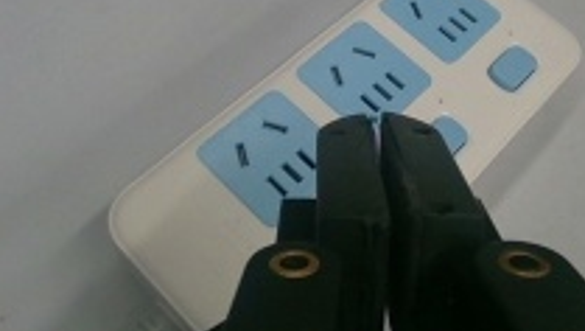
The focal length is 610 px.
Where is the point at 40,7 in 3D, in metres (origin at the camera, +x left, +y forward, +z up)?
(0.097, 0.235, 0.061)

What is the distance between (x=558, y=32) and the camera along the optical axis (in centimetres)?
21.5

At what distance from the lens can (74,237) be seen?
0.659ft

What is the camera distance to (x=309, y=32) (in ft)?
0.79

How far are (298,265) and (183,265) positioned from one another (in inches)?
4.10

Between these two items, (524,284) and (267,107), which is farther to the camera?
(267,107)

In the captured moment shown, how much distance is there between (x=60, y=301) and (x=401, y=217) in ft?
0.47

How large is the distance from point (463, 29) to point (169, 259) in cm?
12.7

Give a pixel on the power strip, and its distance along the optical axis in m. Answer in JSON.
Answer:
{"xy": [365, 68], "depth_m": 0.201}

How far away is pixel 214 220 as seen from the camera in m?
0.18

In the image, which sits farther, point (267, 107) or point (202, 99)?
point (202, 99)

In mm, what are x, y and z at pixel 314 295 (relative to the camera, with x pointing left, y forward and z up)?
(-2, 66, -14)

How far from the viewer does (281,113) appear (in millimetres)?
192

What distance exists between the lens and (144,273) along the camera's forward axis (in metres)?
0.17

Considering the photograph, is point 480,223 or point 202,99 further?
point 202,99

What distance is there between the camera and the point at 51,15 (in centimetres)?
23.4

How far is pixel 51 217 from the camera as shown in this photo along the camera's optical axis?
0.20m
